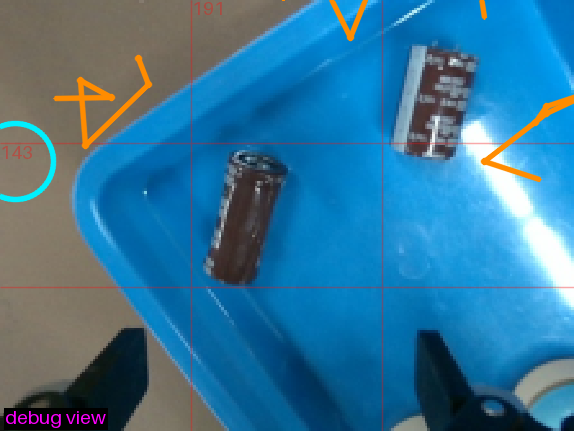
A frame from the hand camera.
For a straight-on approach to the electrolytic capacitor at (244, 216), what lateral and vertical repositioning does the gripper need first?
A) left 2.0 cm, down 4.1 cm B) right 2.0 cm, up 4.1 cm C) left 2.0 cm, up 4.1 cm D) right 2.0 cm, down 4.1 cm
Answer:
C)
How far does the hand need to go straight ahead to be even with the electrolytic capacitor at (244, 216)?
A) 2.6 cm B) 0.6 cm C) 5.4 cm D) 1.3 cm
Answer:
C)
